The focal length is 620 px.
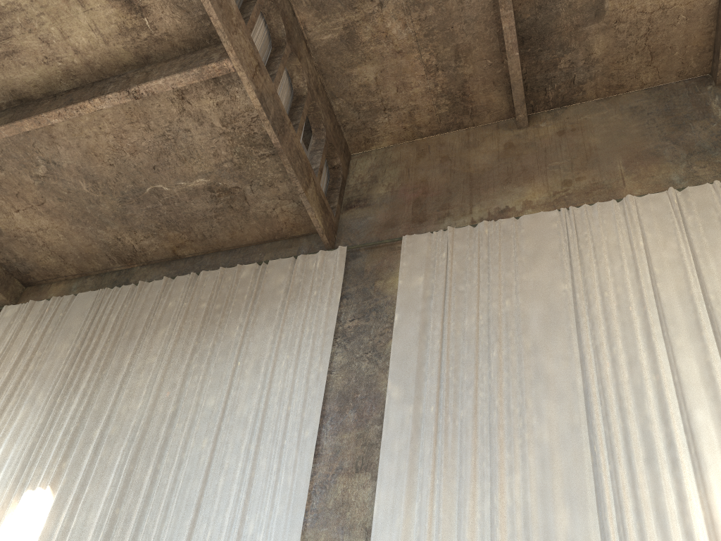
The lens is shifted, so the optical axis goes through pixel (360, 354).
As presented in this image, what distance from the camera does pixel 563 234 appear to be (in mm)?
9134

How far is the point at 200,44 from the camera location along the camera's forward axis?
864 cm

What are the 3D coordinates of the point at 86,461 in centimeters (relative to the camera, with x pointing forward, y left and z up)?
(949, 421, -165)

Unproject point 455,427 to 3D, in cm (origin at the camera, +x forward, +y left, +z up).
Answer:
(781, -120, -92)

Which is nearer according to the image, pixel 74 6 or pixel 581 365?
pixel 581 365

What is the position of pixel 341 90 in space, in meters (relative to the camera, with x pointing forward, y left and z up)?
(11.36, 0.34, 4.84)

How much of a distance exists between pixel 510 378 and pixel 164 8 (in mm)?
6728

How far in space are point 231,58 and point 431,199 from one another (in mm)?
4152

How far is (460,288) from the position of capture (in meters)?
9.16

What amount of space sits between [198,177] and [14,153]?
316 centimetres

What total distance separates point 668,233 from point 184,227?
8.14 m

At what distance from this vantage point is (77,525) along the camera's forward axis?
28.8 feet

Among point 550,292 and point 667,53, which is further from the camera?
point 667,53

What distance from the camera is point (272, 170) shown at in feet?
33.6

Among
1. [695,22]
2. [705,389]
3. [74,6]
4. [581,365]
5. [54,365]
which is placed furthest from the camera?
[54,365]

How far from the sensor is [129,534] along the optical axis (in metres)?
8.41

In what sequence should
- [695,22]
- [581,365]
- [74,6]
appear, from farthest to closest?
[695,22] > [74,6] > [581,365]

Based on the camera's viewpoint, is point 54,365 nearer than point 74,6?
No

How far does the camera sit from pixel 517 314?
8.53 m

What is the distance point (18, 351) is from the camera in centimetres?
1178

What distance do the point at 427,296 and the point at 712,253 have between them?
3.83m

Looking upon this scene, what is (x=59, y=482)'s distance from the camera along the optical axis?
9495 millimetres

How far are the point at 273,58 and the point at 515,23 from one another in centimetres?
387
